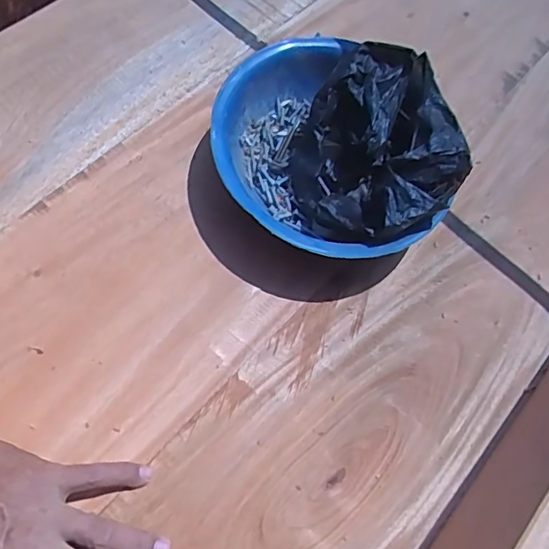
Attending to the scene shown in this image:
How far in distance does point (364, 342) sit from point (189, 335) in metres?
0.152

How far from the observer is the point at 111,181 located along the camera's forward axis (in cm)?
47.8

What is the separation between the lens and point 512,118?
589 millimetres

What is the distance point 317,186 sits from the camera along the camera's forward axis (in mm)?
461

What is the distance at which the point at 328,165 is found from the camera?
0.469m

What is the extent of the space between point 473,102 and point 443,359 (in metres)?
0.324

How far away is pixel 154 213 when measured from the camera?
0.469 meters

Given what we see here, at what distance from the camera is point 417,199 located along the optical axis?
405 mm

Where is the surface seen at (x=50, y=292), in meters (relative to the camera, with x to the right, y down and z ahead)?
(-0.190, 0.015, 0.430)

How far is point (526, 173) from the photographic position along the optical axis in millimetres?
546

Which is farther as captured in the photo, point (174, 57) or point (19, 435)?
point (174, 57)

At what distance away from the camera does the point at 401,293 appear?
0.470m

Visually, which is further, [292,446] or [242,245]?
[242,245]

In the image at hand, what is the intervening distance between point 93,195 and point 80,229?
38 millimetres

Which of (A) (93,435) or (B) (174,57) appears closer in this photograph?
(A) (93,435)

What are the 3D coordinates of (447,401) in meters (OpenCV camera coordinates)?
(0.148, 0.108, 0.435)

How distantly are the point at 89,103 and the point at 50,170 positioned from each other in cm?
8.7

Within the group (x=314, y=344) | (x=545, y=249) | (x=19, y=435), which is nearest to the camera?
(x=19, y=435)

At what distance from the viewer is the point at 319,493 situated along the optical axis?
39.3 centimetres

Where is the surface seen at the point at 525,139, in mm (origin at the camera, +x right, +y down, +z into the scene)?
(284, -152, 573)

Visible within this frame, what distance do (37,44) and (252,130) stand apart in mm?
251

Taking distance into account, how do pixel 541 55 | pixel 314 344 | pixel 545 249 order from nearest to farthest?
pixel 314 344 < pixel 545 249 < pixel 541 55

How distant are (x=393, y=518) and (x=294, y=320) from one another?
0.174 meters
